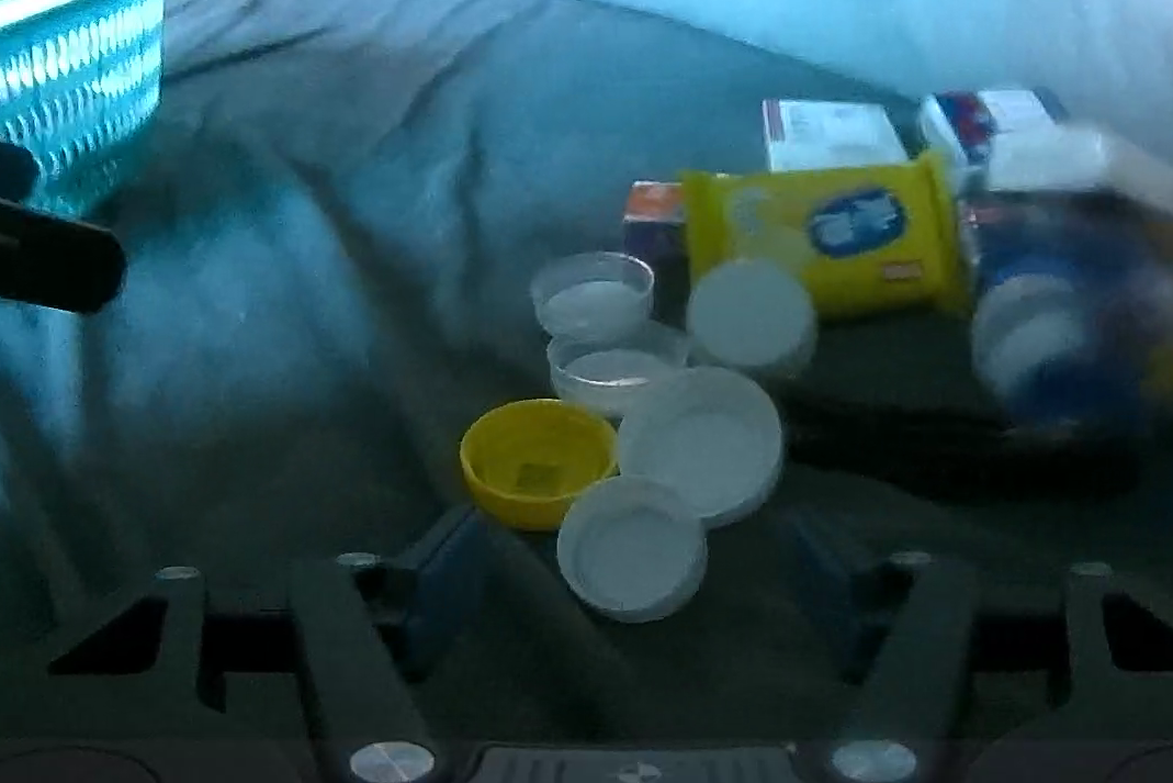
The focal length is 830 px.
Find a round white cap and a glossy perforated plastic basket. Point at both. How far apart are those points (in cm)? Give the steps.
Round white cap: pixel (629, 540), depth ≈ 17.4 cm
Glossy perforated plastic basket: pixel (56, 69), depth ≈ 26.9 cm
Gap in the image plane ≈ 28.7 cm
Depth gap = 26.9 - 17.4 = 9.5 cm
Distance = sqrt(gap in the image plane^2 + depth gap^2) = sqrt(28.7^2 + 9.5^2) = 30.2 cm
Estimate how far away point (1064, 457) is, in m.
0.184
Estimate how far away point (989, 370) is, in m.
0.218
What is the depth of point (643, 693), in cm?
15.5
